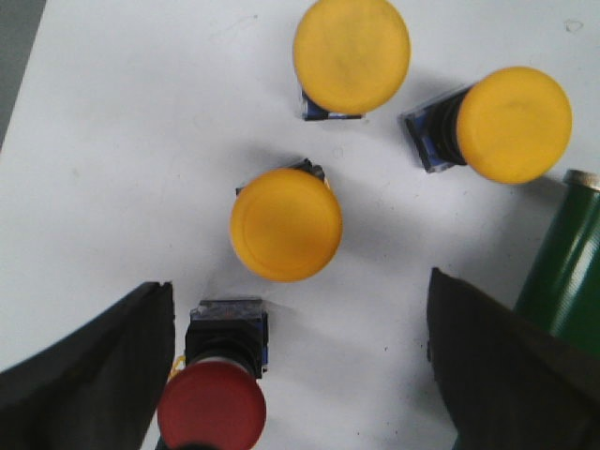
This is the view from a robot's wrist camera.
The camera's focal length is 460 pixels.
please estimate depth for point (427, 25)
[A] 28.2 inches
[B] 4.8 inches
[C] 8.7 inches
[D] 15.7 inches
[C] 8.7 inches

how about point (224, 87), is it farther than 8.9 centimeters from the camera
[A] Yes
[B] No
[A] Yes

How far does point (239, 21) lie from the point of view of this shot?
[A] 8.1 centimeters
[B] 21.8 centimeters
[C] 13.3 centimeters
[B] 21.8 centimeters

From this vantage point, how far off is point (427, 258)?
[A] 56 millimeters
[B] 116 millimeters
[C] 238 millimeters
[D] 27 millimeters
[C] 238 millimeters

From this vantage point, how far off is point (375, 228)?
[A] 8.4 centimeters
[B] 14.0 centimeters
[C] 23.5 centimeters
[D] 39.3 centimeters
[C] 23.5 centimeters

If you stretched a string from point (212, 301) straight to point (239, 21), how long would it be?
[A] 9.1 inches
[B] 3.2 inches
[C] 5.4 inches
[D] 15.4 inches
[C] 5.4 inches

